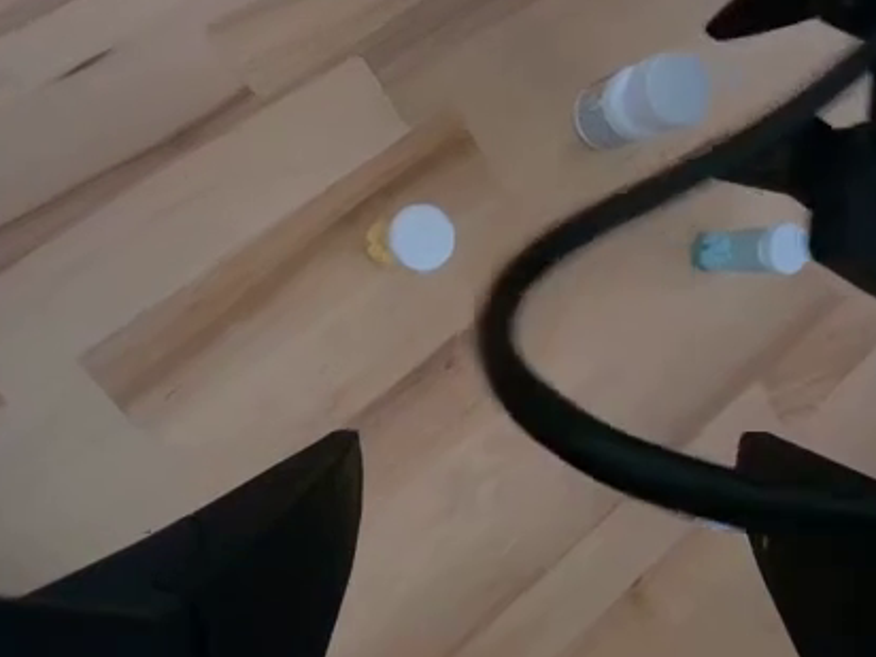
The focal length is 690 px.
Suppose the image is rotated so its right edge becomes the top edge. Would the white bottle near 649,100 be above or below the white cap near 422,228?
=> above
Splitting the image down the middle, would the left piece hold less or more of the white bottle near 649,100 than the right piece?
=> less
